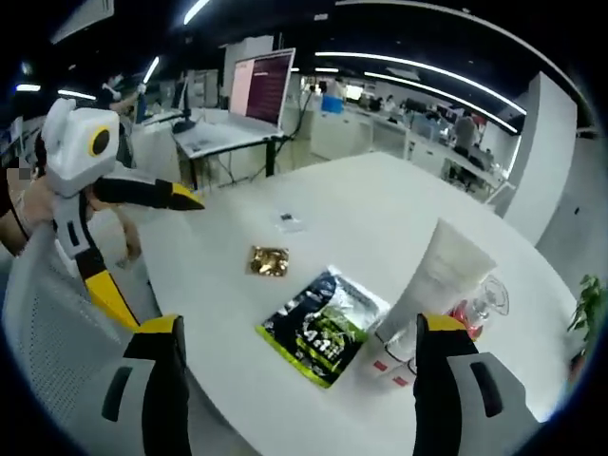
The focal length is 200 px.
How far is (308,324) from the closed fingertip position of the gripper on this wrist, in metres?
0.133

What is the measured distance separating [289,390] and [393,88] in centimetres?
585.7

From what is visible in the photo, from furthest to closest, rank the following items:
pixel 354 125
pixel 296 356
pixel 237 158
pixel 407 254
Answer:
1. pixel 354 125
2. pixel 237 158
3. pixel 407 254
4. pixel 296 356

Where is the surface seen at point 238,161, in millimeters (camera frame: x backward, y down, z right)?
(-1979, -716, -651)

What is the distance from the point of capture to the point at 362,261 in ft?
1.139

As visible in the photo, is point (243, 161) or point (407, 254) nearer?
point (407, 254)

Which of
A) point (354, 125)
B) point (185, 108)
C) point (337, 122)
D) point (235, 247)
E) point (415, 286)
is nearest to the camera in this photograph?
point (415, 286)

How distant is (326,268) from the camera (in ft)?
1.074

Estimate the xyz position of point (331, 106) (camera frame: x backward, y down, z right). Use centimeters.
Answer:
(-256.4, -181.7, 45.1)

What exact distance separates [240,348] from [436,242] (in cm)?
23.5

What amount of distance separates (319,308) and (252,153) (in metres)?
2.100

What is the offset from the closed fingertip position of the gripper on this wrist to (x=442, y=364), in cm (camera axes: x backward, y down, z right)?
(7.7, -0.3, 4.4)

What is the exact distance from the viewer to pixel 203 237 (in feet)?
1.151

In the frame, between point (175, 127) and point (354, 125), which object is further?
point (354, 125)

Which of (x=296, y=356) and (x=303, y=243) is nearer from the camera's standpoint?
(x=296, y=356)

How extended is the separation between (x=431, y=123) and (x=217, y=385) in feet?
15.108

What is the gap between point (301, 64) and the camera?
4.033 meters

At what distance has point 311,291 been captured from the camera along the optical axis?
285 millimetres

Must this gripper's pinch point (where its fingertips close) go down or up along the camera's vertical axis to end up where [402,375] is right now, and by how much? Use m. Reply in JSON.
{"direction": "down", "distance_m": 0.085}

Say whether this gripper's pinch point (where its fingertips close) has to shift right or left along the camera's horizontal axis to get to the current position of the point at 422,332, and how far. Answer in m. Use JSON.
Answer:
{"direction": "right", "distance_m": 0.052}

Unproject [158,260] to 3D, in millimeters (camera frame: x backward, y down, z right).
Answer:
(-290, 55, -252)

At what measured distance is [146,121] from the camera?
0.904 meters

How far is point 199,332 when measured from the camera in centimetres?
21.3

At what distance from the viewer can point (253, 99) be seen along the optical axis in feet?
1.718

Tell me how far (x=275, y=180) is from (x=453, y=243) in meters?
0.508

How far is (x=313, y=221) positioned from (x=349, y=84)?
220.92 inches

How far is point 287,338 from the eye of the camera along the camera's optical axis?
224mm
